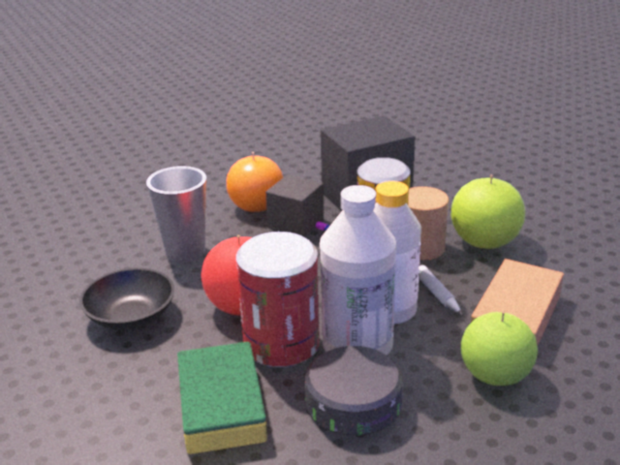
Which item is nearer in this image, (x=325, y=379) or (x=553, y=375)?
(x=325, y=379)

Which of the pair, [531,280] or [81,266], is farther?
[81,266]

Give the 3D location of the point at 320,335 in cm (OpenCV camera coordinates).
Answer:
(1.0, 10.3, 79.5)

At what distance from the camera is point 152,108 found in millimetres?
1325

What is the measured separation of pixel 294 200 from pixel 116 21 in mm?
1029

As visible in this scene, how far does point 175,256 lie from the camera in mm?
913

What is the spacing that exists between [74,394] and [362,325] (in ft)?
0.893

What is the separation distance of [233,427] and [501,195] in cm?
41.1

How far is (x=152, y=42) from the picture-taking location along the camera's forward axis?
5.381ft

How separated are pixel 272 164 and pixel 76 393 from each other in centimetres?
39.0

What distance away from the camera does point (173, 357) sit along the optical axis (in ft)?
2.531

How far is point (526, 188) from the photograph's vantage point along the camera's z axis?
3.444ft

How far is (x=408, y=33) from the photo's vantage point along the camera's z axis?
5.394 ft

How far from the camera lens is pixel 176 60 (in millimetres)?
1535

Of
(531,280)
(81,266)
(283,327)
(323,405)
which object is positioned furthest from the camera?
(81,266)

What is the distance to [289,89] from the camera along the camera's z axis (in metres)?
1.385

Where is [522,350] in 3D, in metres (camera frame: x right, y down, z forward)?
(0.185, 0.102, 0.692)

